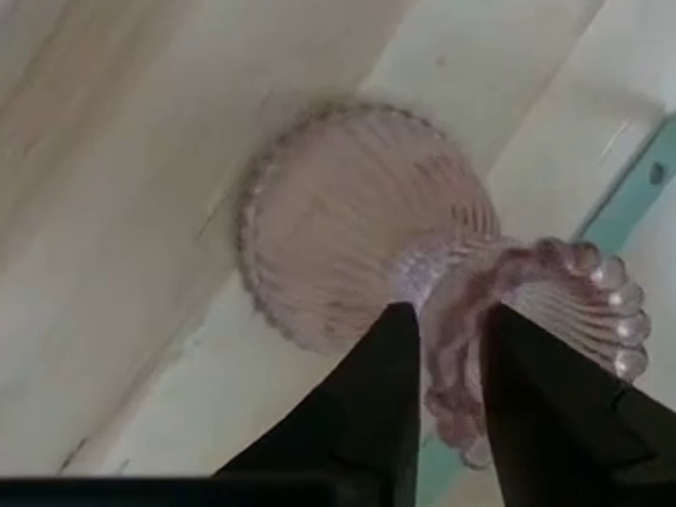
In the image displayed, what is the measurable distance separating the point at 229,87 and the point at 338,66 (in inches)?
1.08

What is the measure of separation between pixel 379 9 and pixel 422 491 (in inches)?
5.53

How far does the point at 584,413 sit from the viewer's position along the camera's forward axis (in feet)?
0.224

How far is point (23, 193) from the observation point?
15.3 cm

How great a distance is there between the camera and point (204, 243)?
167 mm

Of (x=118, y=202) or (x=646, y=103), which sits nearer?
(x=118, y=202)

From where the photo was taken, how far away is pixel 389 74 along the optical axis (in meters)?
0.171

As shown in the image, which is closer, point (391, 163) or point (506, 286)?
point (506, 286)

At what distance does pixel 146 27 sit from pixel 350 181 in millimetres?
59

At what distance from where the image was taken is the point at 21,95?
14.8 centimetres

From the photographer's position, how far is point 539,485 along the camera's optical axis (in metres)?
0.079

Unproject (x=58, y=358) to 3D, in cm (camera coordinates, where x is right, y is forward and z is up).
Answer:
(-6.5, 16.4, -2.4)

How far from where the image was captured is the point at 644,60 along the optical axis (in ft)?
0.633

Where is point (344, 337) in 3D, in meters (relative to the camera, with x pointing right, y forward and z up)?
(0.002, 0.178, -0.022)

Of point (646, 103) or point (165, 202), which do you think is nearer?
point (165, 202)

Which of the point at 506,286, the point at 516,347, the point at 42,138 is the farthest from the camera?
the point at 42,138

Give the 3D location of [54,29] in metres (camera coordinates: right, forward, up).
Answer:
(-0.060, 0.146, 0.048)

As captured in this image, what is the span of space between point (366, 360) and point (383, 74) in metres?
0.106

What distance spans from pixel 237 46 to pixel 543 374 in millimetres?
113

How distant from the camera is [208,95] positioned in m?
0.159

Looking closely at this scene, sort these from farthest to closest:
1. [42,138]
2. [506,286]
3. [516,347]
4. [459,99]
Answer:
[459,99], [42,138], [506,286], [516,347]

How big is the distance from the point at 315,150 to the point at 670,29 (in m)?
0.118

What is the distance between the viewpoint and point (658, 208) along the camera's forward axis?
20.8 centimetres
